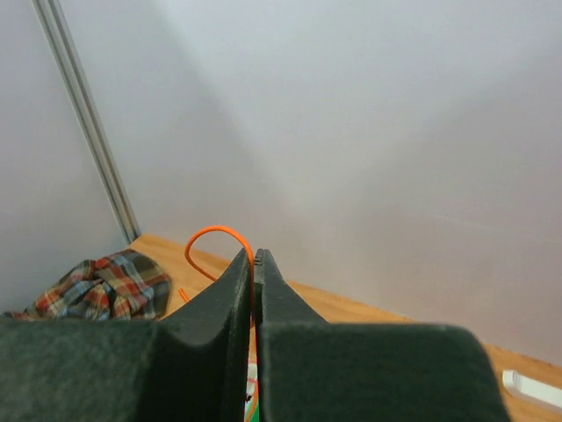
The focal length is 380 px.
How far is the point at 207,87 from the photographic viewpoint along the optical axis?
620 mm

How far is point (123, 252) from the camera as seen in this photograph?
2.623ft

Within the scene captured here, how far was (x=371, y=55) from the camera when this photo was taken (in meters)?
0.479

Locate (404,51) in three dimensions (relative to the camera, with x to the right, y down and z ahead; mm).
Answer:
(150, -194, 460)

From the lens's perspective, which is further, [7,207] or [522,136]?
[7,207]

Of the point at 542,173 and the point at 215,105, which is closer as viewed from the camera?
the point at 542,173

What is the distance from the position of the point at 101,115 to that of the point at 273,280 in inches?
31.50

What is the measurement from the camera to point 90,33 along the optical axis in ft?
2.188

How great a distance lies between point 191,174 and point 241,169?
0.128 meters

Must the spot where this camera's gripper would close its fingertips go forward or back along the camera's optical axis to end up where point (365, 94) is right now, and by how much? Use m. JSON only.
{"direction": "forward", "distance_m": 0.361}

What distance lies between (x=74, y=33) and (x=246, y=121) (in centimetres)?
37.9

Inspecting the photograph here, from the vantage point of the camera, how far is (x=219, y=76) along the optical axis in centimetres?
59.6

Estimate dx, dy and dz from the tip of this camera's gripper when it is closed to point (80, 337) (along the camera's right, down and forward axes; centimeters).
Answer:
(-0.8, -0.7, -11.6)

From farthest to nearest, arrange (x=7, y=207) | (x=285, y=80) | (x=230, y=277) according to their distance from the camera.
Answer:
(x=7, y=207)
(x=285, y=80)
(x=230, y=277)

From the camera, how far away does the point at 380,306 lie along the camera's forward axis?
71.8 centimetres

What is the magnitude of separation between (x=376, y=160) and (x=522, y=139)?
7.15 inches

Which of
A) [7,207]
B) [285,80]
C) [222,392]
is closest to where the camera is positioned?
[222,392]

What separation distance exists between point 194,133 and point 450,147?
431mm

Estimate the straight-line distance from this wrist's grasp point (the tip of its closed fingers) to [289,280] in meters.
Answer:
0.663

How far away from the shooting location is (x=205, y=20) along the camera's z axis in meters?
0.553

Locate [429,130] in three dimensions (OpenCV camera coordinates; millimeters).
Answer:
(195, -105, 498)

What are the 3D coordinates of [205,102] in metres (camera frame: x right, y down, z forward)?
(-0.128, -0.185, 0.638)

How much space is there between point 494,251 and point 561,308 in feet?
0.419

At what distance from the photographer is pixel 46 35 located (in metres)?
0.676

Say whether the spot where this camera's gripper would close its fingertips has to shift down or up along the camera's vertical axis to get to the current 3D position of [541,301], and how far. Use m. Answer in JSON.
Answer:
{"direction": "down", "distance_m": 0.113}

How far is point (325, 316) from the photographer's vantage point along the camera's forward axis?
71.5cm

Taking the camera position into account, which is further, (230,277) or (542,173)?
(542,173)
